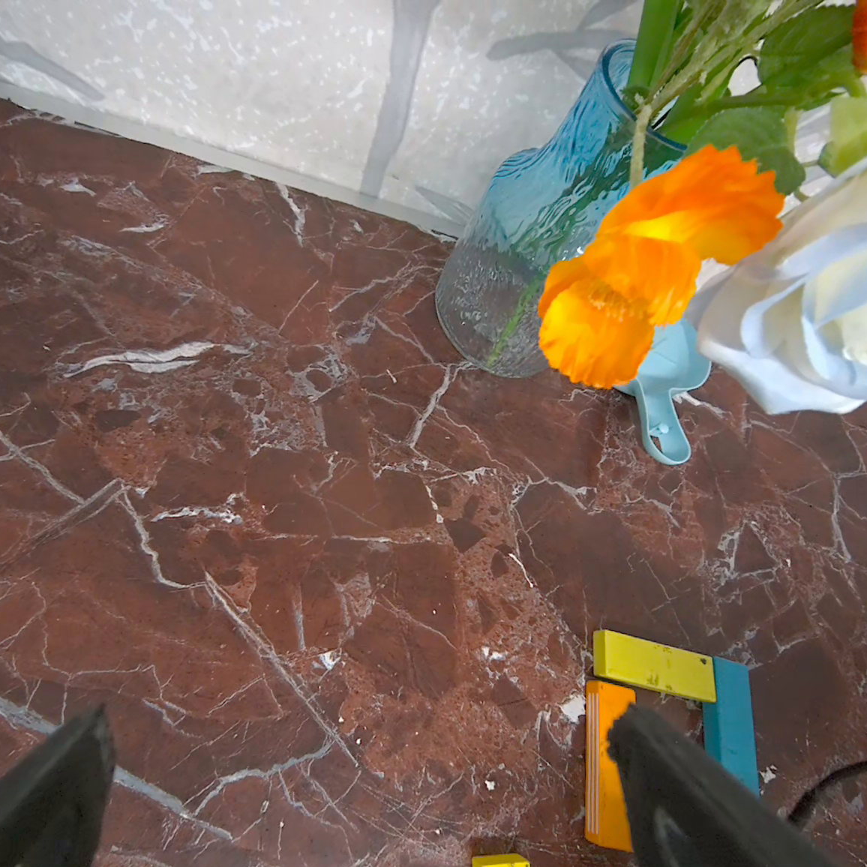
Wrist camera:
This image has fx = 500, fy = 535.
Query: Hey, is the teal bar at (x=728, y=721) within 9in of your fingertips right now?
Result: no
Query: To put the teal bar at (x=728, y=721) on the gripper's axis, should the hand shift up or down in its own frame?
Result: down
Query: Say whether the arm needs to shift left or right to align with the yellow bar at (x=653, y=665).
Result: right
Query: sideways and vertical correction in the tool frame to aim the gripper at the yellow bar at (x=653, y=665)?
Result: right by 204mm, down by 200mm
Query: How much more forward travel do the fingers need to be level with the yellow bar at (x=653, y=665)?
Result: about 189mm
